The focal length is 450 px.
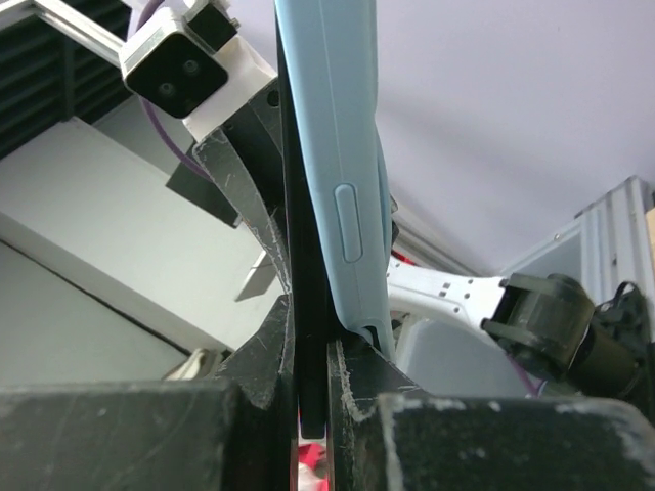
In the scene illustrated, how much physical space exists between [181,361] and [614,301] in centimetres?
263.0

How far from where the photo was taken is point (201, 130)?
246 mm

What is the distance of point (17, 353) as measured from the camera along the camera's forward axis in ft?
7.842

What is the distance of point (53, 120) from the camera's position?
290.3 cm

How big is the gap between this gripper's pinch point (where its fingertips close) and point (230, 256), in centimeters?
288.2

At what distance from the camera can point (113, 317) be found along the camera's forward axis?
8.867ft

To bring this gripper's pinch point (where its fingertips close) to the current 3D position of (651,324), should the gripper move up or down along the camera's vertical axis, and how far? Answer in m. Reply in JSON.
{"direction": "down", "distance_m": 0.052}

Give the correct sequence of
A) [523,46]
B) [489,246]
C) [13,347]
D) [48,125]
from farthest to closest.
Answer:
1. [48,125]
2. [13,347]
3. [489,246]
4. [523,46]

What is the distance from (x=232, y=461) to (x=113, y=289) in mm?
2907

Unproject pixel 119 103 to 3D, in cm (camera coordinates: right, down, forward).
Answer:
(-163.2, -110.8, 342.9)

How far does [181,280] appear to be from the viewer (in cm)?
271.7

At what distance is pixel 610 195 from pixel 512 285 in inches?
12.46

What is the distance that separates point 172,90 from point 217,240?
2821 millimetres

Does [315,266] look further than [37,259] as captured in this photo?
No

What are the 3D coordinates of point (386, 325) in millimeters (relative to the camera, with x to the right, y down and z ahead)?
(13, 18, 98)

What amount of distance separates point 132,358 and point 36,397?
2914mm

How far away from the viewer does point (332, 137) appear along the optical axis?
0.231 ft

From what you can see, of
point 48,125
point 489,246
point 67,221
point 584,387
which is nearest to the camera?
point 584,387

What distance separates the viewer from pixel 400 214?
2.663 feet

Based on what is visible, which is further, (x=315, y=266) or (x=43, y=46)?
(x=43, y=46)

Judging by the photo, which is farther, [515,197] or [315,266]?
[515,197]

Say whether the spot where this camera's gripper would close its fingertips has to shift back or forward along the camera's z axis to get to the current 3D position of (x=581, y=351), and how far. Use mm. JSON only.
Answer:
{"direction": "forward", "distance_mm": 263}

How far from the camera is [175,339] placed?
9.001 feet

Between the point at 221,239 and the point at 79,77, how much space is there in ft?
4.792

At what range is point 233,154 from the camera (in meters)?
0.222

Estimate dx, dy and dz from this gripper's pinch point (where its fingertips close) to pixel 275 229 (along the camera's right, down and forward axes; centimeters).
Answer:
(-1.8, -3.5, 5.9)

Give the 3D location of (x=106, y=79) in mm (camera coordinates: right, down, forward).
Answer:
(-1637, -1233, 3245)
